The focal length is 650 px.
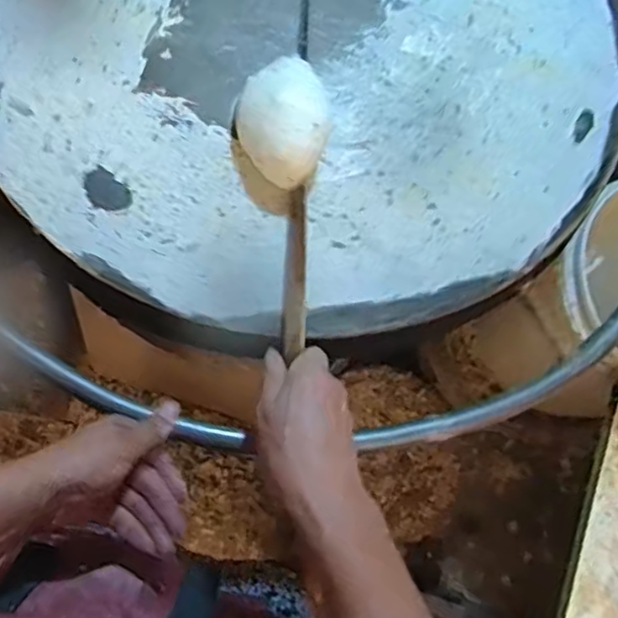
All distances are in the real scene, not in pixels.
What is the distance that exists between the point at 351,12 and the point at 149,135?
0.229 meters

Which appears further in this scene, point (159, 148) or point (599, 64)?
point (599, 64)

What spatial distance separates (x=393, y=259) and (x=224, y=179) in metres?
0.157

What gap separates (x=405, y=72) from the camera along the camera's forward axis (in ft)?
1.970

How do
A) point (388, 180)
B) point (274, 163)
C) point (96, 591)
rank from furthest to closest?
point (388, 180), point (274, 163), point (96, 591)

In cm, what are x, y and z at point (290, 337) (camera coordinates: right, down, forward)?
(-1.8, 1.9, 50.2)

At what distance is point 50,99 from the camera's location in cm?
53.6

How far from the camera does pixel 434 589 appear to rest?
4.310 ft

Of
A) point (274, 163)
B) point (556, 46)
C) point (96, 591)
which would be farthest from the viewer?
point (556, 46)

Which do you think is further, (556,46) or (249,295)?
(556,46)

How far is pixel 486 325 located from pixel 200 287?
0.663 m

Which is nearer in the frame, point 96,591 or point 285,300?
point 96,591

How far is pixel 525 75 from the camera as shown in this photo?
0.621m

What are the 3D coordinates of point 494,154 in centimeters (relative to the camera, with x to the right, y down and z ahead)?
(15.9, -14.0, 59.5)

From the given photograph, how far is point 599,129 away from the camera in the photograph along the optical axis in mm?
622

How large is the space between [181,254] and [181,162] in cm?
8.4

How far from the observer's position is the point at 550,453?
1458mm

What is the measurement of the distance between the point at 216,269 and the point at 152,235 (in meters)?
0.061

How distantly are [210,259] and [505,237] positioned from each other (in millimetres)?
250

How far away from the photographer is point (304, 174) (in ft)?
1.721

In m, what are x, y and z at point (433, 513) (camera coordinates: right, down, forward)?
(0.187, 0.319, 1.131)

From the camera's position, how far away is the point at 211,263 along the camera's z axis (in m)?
0.529

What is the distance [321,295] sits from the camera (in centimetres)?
53.5
